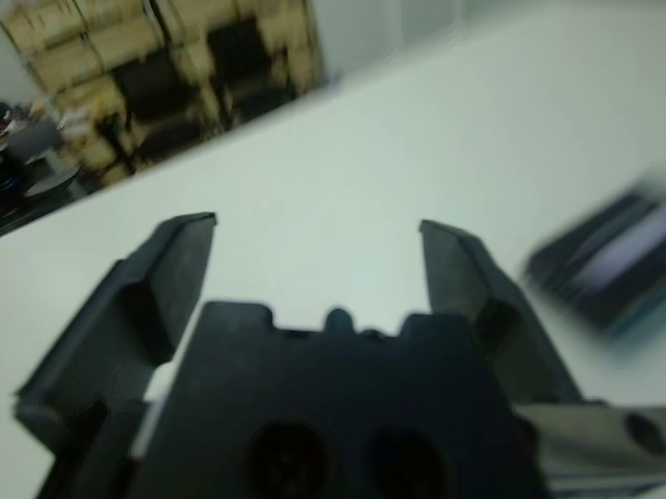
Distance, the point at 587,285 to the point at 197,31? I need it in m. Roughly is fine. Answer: 2.62m
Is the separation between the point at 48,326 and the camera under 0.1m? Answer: No
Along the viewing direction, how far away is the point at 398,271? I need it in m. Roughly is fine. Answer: 0.23m
